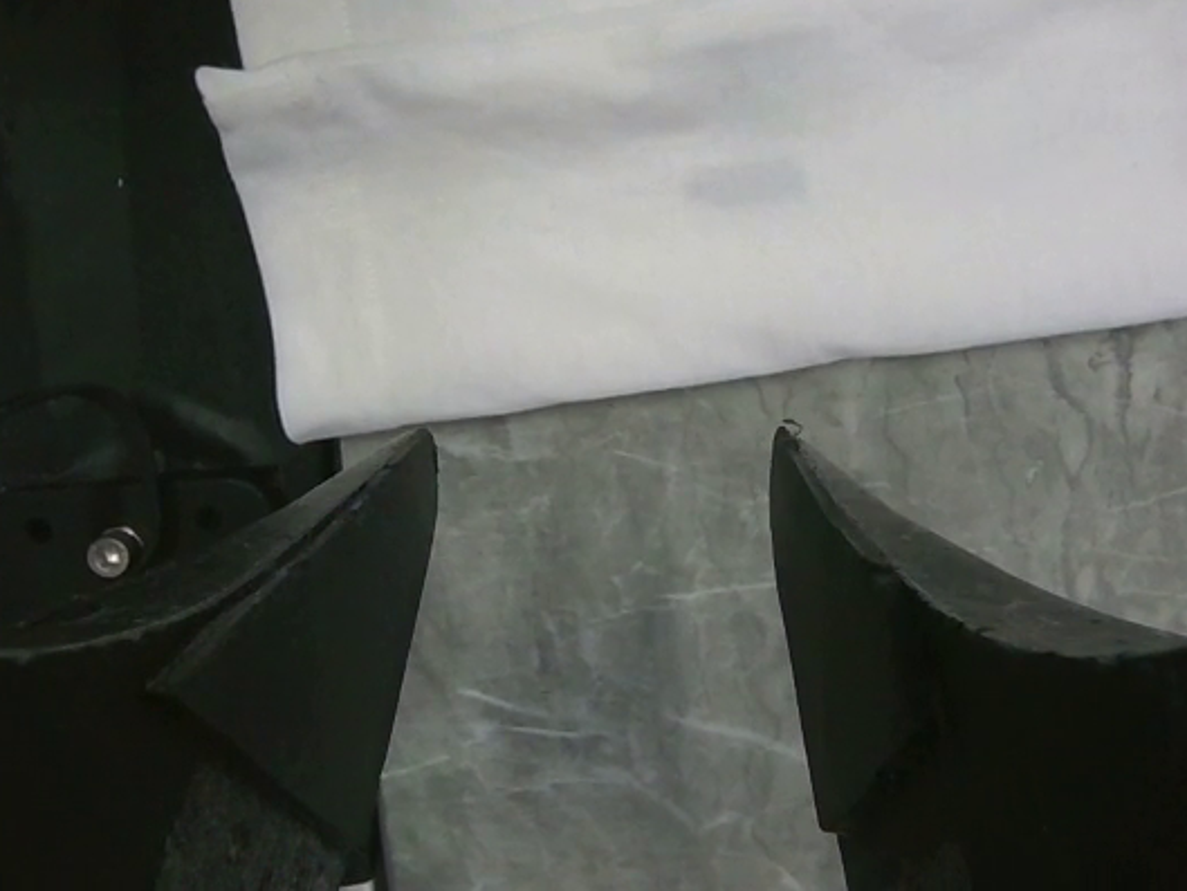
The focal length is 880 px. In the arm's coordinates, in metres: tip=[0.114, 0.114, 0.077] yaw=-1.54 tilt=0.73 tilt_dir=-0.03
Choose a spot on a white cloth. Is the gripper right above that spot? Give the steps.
White cloth: pixel (685, 99)
Going straight down, the gripper lands at: (596, 380)
Gap right in the picture ≈ 0.022 m
Gap up in the picture ≈ 0.067 m
Picture right, in the arm's axes = (cos(yaw), sin(yaw)) = (cos(-1.54), sin(-1.54)) = (0.031, -1.000)
Picture up, in the arm's axes = (-sin(yaw), cos(yaw)) = (1.000, 0.031)
Move = gap right × picture right + gap up × picture up = 0.022 × (0.031, -1.000) + 0.067 × (1.000, 0.031) = (0.068, -0.020) m
Target = tip + move = (0.114, 0.114) + (0.068, -0.020) = (0.182, 0.094) m
Distance to move = √(0.068² + (-0.020)²) = 0.071 m
Lined up (within 0.02 m)? 0.071 ≥ 0.02, so no
